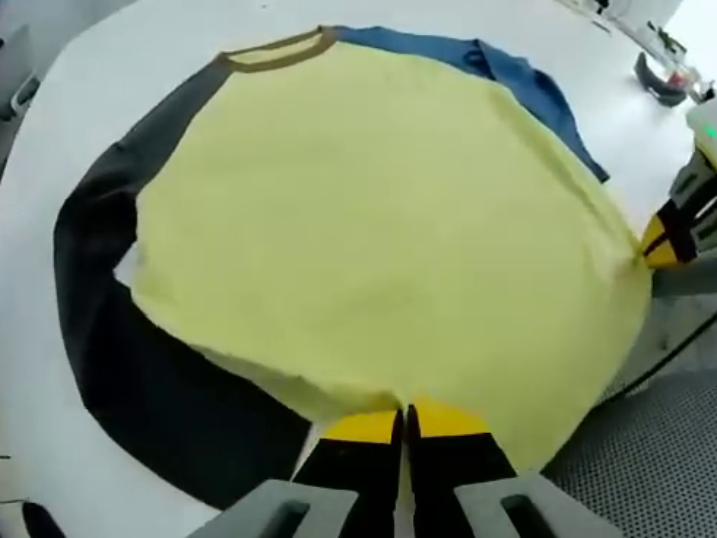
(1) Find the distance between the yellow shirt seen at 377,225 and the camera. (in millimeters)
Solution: 184 millimetres
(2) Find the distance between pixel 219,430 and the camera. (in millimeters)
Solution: 132 millimetres
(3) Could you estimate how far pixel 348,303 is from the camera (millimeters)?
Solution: 164 millimetres
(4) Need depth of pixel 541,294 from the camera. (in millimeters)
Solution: 174 millimetres
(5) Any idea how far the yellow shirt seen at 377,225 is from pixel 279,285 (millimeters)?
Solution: 67 millimetres
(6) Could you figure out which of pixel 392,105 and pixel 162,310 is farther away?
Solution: pixel 392,105
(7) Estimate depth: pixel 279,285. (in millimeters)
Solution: 165 millimetres
